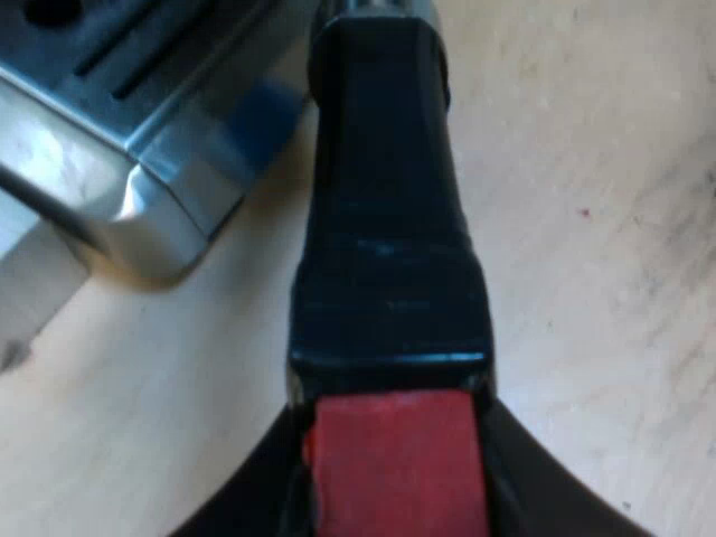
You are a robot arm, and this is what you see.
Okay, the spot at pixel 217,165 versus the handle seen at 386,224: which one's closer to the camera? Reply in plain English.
It looks like the handle seen at 386,224 is nearer.

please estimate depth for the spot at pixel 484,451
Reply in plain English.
Looks like 9.2cm.

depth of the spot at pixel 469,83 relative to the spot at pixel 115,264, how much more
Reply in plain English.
The spot at pixel 469,83 sits 5.3cm further back.

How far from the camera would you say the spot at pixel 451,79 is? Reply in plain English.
Roughly 30.2cm from the viewpoint.

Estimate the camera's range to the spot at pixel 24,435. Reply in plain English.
Around 23.5cm.

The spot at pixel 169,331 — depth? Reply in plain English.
About 25.2cm from the camera.

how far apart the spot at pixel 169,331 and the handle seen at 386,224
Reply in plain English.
About 17.0cm, straight-line.

